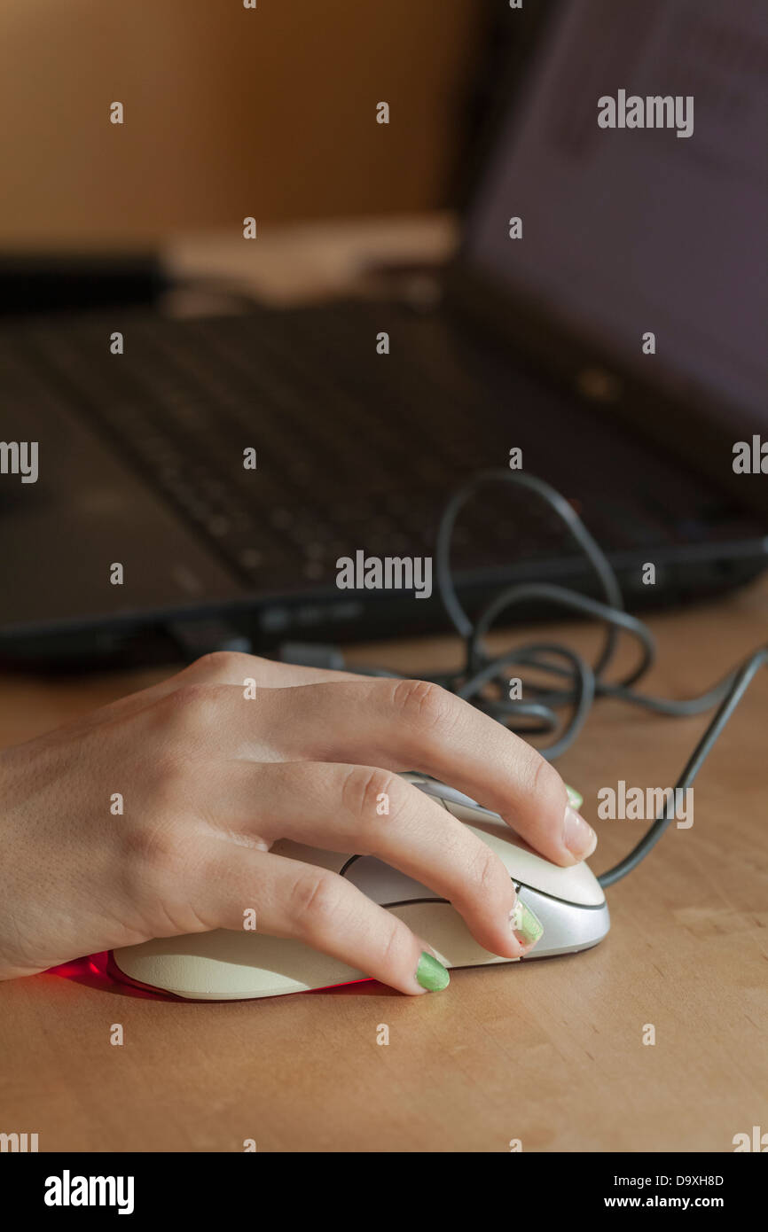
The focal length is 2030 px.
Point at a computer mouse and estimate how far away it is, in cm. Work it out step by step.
Pixel: (387, 888)
Edges: (117, 977), (591, 874)
Apparent size = √((591 − 117)² + (977 − 874)²) = 485 px
Physical size ≈ 11.3 cm
Distance from the camera = focal length × physical size ÷ apparent size = 2030 × 11.3 ÷ 485 = 47.3 cm
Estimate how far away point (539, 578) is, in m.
0.632
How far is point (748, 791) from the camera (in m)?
0.562
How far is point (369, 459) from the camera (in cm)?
70.6
